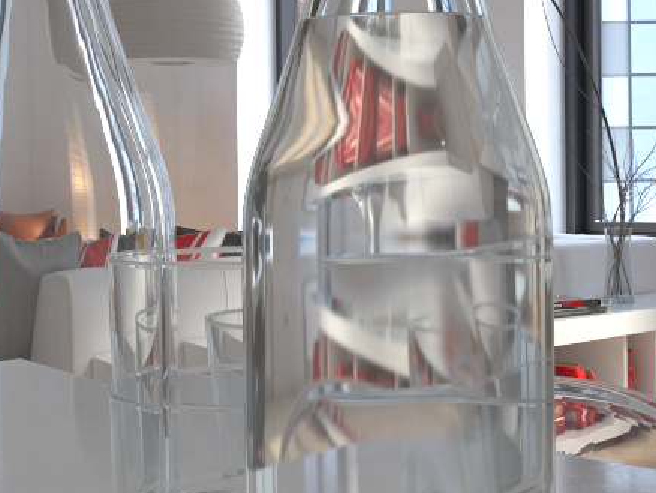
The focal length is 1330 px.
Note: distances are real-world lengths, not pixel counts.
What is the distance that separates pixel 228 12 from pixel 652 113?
264 centimetres

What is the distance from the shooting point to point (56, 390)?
0.27m

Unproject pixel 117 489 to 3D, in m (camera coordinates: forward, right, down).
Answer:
(0.28, -0.04, 0.05)

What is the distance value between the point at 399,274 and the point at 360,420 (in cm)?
3

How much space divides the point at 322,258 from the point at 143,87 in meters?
8.87

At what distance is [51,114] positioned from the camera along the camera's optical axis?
0.89ft

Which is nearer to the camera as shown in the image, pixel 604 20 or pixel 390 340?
pixel 390 340

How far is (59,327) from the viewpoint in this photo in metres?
0.27

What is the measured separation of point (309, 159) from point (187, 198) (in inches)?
343

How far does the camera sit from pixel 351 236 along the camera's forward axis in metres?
0.25

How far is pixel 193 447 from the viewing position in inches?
13.4

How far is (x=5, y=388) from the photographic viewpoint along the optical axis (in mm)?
266

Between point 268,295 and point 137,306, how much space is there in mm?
33

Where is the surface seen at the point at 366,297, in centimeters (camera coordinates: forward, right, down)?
(25, 1, 1)

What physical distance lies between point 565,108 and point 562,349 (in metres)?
2.41

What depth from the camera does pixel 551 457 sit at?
271 millimetres

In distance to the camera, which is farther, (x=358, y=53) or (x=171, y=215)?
(x=171, y=215)

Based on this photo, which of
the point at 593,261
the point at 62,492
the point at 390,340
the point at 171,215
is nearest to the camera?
the point at 390,340

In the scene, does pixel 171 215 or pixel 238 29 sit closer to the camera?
pixel 171 215

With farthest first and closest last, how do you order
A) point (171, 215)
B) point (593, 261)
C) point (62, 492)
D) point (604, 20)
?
point (604, 20), point (593, 261), point (171, 215), point (62, 492)

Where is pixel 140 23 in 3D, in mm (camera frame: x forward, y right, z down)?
(5122, -731, -868)

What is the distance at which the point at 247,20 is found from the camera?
8.55m

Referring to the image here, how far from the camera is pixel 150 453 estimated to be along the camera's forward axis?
283 millimetres
